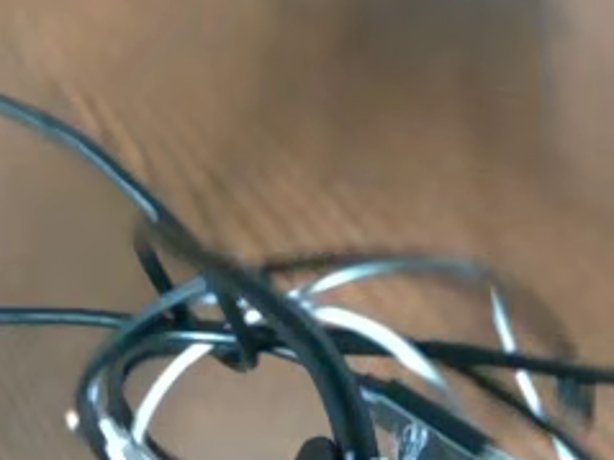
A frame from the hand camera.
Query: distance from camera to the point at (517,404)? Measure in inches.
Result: About 14.7 in from the camera.
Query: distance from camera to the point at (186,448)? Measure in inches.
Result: About 17.0 in from the camera.
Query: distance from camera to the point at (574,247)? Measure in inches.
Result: About 15.6 in from the camera.
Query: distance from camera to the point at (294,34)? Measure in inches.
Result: About 20.8 in from the camera.
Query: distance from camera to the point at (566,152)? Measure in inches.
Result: About 16.5 in from the camera.
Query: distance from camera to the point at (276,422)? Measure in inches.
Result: About 16.4 in from the camera.
